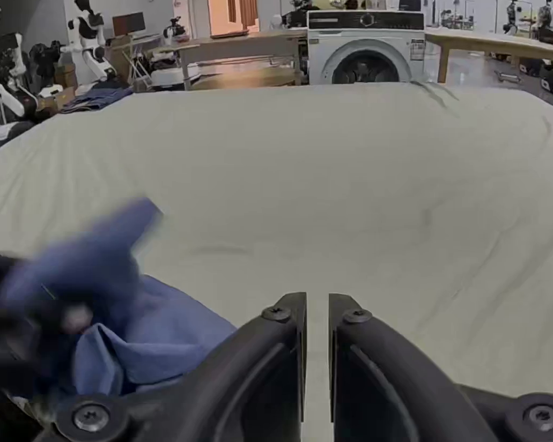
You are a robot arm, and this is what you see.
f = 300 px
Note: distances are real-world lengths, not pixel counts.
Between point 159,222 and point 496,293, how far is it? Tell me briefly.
As the crow flies, point 496,293 to point 159,222 is 43.5 centimeters.
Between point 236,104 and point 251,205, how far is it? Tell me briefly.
As the crow flies, point 251,205 to point 236,104 is 58.4 centimeters.
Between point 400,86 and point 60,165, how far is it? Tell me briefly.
As the crow flies, point 60,165 to point 400,86 is 106.2 centimeters.
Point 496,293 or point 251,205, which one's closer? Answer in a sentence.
Of point 251,205 and point 496,293, the one in front from the camera's view is point 496,293.
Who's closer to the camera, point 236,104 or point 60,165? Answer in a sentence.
Between point 236,104 and point 60,165, the one more in the foreground is point 60,165.
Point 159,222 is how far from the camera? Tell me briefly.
Point 159,222 sits 42.9 centimeters from the camera.
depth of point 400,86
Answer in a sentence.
The distance from the camera to point 400,86 comes out to 91.2 centimeters.
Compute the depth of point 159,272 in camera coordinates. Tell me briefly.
Point 159,272 lies at roughly 34.9 centimeters from the camera.
